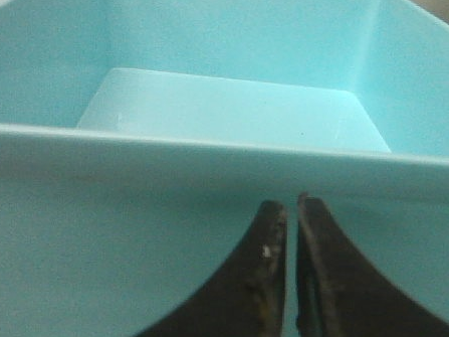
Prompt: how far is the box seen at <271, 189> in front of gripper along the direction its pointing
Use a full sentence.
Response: In the pointing direction, the distance still to close between the jaws and the box seen at <271, 189> is 2.8 centimetres.

